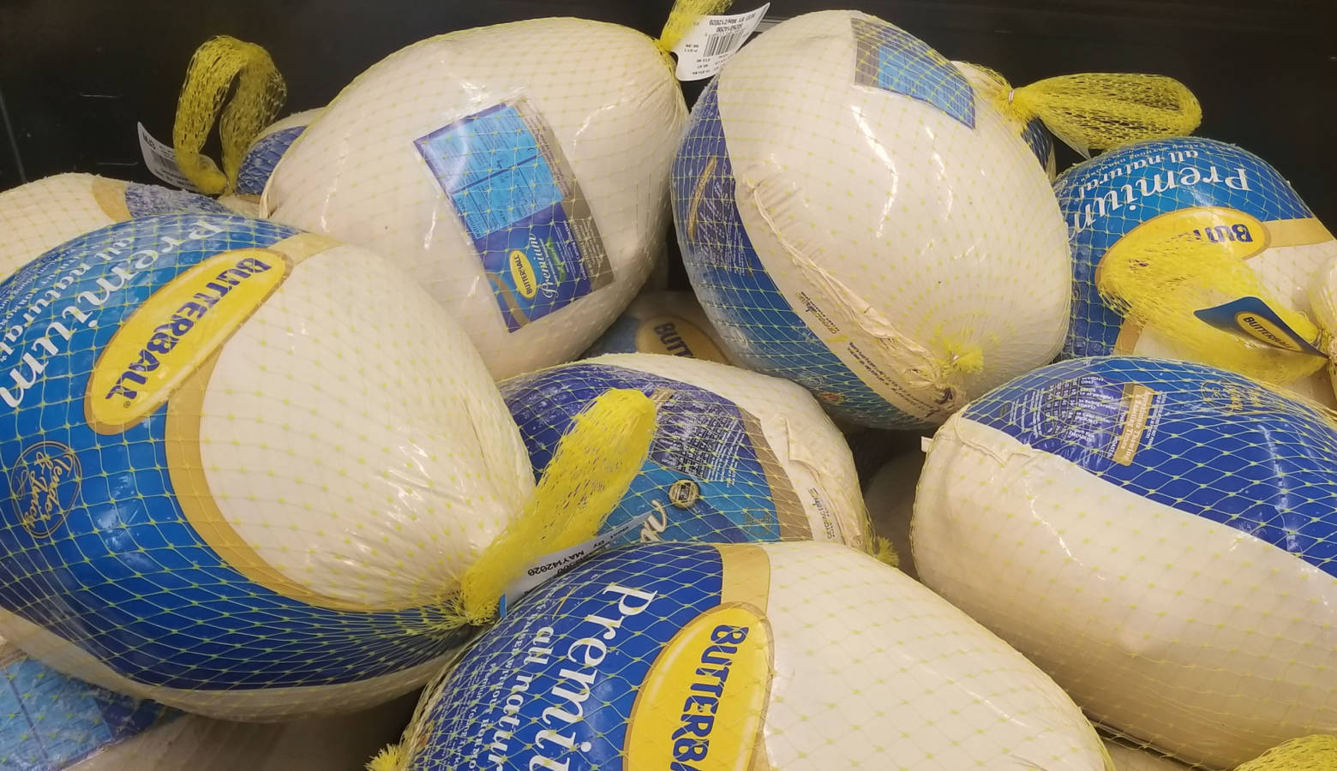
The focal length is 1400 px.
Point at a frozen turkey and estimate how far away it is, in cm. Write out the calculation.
Position in the image: (501, 176)
Opposite edges: (273, 176), (666, 179)
Size in pixels = sqrt((666 - 273)**2 + (179 - 176)**2) = 393 px
True size ~ 28.7 cm
Depth = focal length * true size / size in pixels = 1400 * 28.7 / 393 = 102.2 cm
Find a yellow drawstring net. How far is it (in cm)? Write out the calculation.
Position in the image: (1100, 107)
Opposite edges: (986, 97), (1200, 112)
Size in pixels = sqrt((1200 - 986)**2 + (112 - 97)**2) = 215 px
True size ~ 17.4 cm
Depth = focal length * true size / size in pixels = 1400 * 17.4 / 215 = 113.3 cm
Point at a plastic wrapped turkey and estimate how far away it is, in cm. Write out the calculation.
Position in the image: (873, 219)
Opposite edges: (721, 71), (1034, 367)
Size in pixels = sqrt((1034 - 721)**2 + (367 - 71)**2) = 431 px
True size ~ 30.0 cm
Depth = focal length * true size / size in pixels = 1400 * 30.0 / 431 = 97.4 cm
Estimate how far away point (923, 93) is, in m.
0.98
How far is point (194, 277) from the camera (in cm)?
83.0
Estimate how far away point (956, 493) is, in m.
0.90
